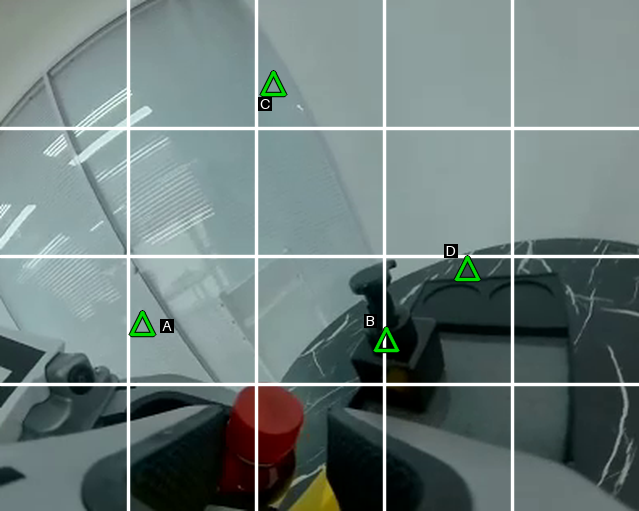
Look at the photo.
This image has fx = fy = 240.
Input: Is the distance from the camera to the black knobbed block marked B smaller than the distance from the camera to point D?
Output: yes
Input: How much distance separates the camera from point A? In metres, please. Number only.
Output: 1.103
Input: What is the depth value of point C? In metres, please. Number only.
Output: 1.029
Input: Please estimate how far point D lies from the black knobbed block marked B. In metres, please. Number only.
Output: 0.419
